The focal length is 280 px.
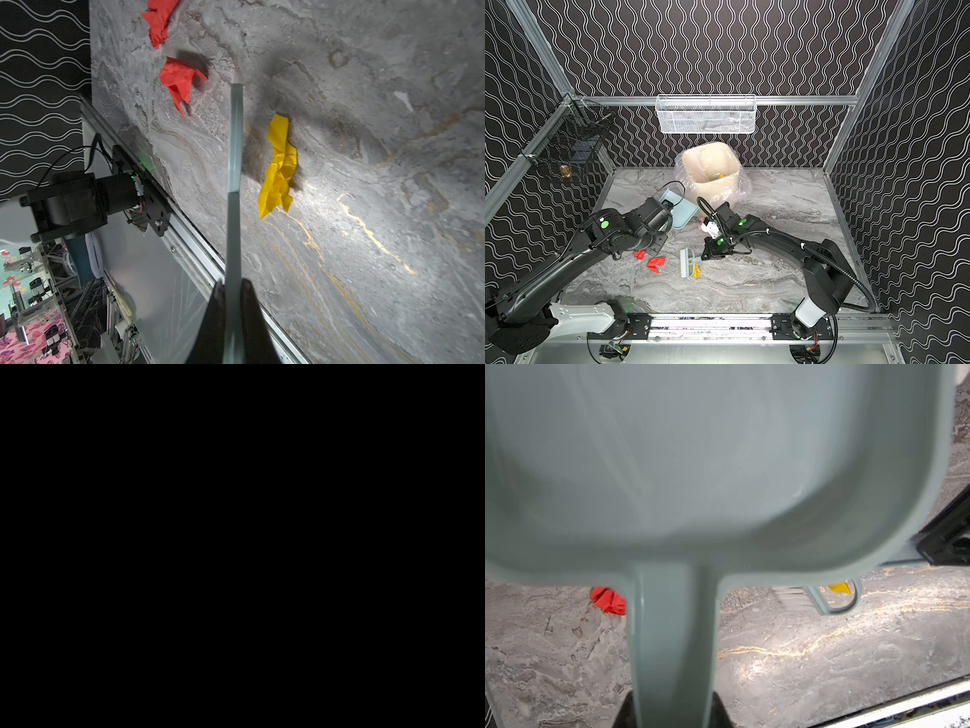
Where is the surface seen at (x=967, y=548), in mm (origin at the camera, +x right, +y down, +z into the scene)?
(131, 2, 188)

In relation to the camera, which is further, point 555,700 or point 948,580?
point 555,700

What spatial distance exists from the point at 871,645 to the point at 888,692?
1.84 inches

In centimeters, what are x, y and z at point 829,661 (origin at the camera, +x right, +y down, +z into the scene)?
(10.3, 11.5, 32.7)

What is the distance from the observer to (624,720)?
6.8 cm

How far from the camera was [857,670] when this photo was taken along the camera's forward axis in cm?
32.6

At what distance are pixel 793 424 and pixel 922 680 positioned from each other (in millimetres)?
343

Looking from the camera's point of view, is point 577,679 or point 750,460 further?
point 577,679

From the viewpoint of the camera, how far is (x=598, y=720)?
346 mm

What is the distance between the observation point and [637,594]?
0.065 meters

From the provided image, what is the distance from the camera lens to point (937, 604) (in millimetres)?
319

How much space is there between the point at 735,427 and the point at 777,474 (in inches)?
0.55

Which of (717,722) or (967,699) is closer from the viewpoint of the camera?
(717,722)

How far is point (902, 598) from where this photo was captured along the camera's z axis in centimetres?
32.1

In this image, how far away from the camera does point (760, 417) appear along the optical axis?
67 mm

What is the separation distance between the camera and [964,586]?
317mm

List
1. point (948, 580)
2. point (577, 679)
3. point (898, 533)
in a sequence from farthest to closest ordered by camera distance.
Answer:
1. point (577, 679)
2. point (948, 580)
3. point (898, 533)

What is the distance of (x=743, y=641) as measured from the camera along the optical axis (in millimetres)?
332

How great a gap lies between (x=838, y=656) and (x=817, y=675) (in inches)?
1.16

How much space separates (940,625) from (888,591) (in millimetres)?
54

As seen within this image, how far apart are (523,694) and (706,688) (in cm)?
42.8

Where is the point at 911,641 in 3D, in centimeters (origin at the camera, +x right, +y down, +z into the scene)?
(17.8, 8.9, 32.2)

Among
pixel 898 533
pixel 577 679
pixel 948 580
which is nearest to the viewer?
pixel 898 533
